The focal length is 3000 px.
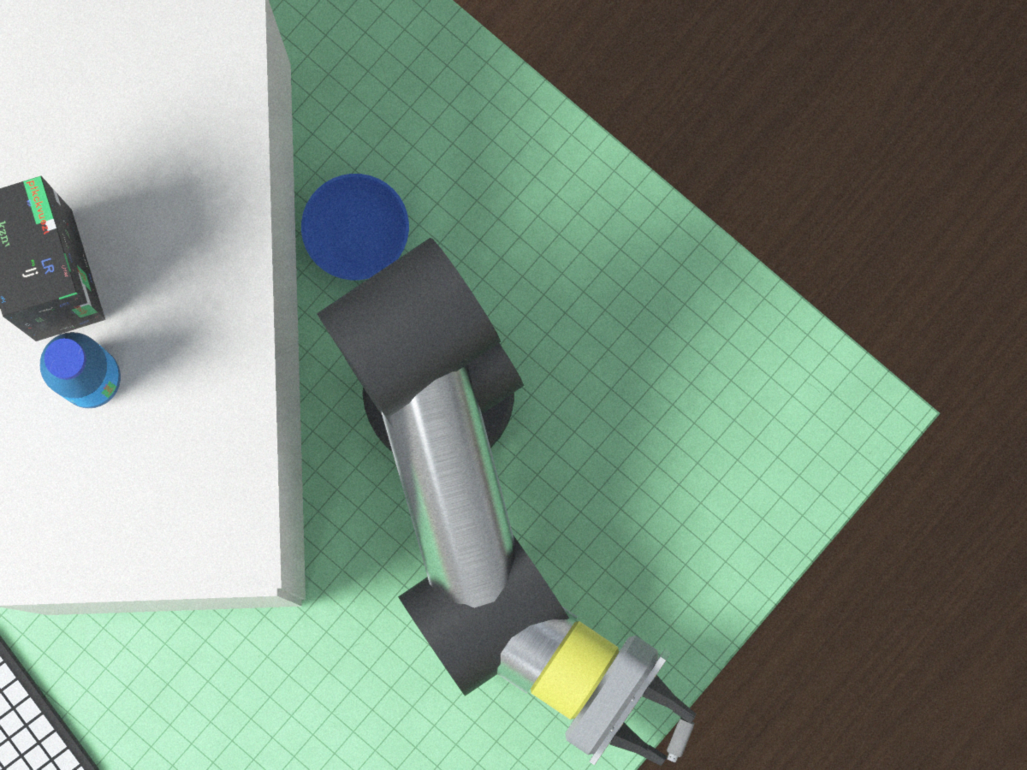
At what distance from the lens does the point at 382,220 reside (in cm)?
270.7

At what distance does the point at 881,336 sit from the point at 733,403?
95.9cm

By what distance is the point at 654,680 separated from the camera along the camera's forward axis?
2.570 metres

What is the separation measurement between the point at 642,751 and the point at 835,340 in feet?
1.367

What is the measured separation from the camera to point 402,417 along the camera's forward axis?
2443mm

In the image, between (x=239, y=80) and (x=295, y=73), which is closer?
(x=239, y=80)

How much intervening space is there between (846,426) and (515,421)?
0.298 metres

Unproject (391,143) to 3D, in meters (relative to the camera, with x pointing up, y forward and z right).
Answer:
(0.219, 2.718, -0.111)

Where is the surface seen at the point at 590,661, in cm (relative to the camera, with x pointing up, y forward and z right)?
(-23.5, 254.8, 6.6)

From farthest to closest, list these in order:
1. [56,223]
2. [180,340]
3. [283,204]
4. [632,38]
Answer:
1. [632,38]
2. [283,204]
3. [180,340]
4. [56,223]

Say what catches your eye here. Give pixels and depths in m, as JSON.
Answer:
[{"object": "bowl", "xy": [354, 226], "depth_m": 2.706}, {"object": "box", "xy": [43, 263], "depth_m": 2.247}]

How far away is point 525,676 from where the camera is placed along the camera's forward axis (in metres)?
2.554

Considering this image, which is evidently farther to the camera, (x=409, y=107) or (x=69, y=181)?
(x=409, y=107)

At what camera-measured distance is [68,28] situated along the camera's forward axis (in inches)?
95.69

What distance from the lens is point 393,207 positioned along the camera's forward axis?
8.862ft

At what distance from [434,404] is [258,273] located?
0.177 metres

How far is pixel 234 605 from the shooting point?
2.578 metres

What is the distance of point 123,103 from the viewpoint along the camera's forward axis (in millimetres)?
2424
